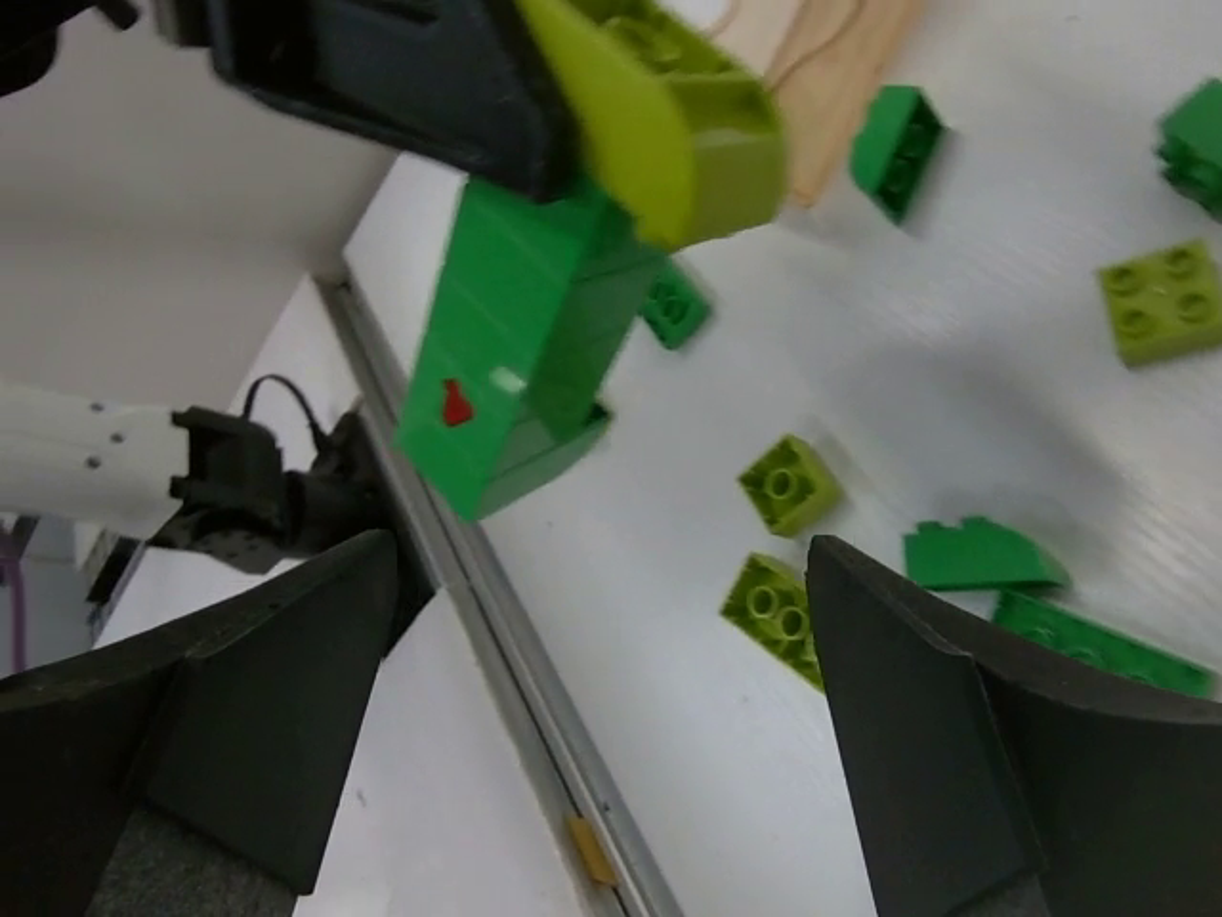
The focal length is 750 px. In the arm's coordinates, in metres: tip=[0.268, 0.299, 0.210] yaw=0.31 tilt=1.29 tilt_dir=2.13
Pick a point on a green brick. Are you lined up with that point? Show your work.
Green brick: at (791, 488)
Spot straight below the gripper: (936, 626)
Offset right in the picture ~ -0.046 m
Offset up in the picture ~ 0.058 m
Picture right, in the arm's axes = (cos(yaw), sin(yaw)) = (cos(0.31), sin(0.31)) = (0.952, 0.305)
Picture up, in the arm's axes = (-sin(yaw), cos(yaw)) = (-0.305, 0.952)
Move = offset right * picture right + offset up * picture up = -0.046 * (0.952, 0.305) + 0.058 * (-0.305, 0.952) = (-0.061, 0.041) m
Target = tip + move = (0.268, 0.299) + (-0.061, 0.041) = (0.207, 0.340) m
Length of the move = sqrt((-0.061)**2 + 0.041**2) = 0.073 m
Lined up (within 0.02 m)? 0.073 >= 0.02, so no
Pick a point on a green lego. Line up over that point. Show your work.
Green lego: at (1165, 297)
Spot straight below the gripper: (936, 626)
Offset right in the picture ~ 0.095 m
Offset up in the picture ~ 0.099 m
Picture right, in the arm's axes = (cos(yaw), sin(yaw)) = (cos(0.31), sin(0.31)) = (0.952, 0.305)
Picture up, in the arm's axes = (-sin(yaw), cos(yaw)) = (-0.305, 0.952)
Move = offset right * picture right + offset up * picture up = 0.095 * (0.952, 0.305) + 0.099 * (-0.305, 0.952) = (0.060, 0.123) m
Target = tip + move = (0.268, 0.299) + (0.060, 0.123) = (0.328, 0.422) m
Length of the move = sqrt(0.060**2 + 0.123**2) = 0.137 m
Lined up before the move (within 0.02 m)? 0.137 >= 0.02, so no
